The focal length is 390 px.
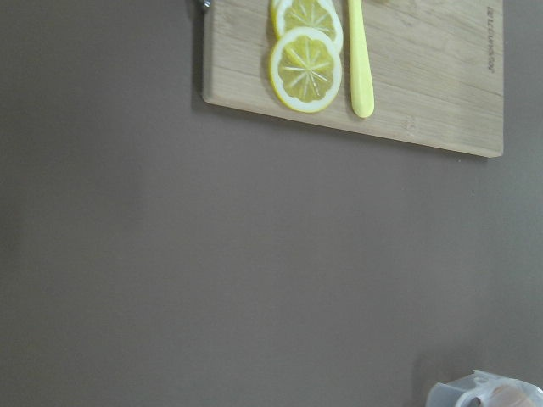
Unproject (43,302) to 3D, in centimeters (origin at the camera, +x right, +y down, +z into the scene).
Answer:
(-12.6, 5.3, 21.7)

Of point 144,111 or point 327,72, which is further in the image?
point 327,72

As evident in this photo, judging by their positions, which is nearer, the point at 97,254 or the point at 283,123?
the point at 97,254

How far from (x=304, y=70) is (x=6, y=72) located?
0.179 m

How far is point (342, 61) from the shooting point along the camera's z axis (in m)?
0.299

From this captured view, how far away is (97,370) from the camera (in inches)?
9.07

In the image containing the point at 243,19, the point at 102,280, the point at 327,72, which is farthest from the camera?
the point at 327,72

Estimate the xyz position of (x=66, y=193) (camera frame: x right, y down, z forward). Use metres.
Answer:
(-0.117, -0.007, 0.224)

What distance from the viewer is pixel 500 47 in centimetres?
41.8

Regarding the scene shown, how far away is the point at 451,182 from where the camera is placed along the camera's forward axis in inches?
15.70

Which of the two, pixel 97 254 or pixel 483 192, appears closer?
pixel 97 254

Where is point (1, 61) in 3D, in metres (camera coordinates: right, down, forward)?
(-0.145, -0.077, 0.210)

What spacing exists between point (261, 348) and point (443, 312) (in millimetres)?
203

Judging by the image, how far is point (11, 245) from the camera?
0.210 meters

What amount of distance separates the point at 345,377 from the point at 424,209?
17.0cm

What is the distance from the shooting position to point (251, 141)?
285mm

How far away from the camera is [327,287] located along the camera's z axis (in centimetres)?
31.7

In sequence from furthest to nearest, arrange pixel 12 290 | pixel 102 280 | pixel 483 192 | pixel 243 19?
pixel 483 192 > pixel 243 19 > pixel 102 280 > pixel 12 290

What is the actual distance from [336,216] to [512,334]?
0.289 metres

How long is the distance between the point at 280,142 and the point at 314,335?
0.152 metres

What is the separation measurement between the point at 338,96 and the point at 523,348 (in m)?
0.383

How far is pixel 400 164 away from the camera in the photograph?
14.23 inches

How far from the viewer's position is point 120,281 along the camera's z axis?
0.238m
